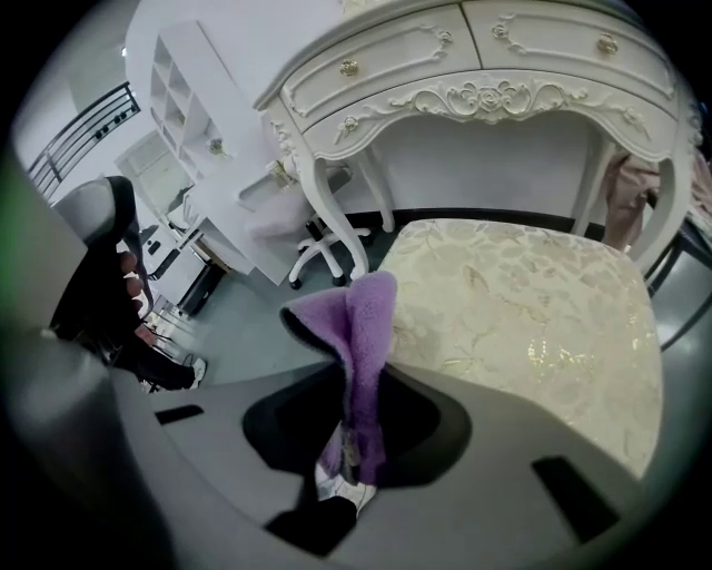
The real-world distance between point <265, 301> and point <491, 333> is approximately 1221 mm.
The distance separating point <359, 143> and point <385, 212> is roughly 555 mm.
Point <229, 177> has a depth from the camera of 665 mm.
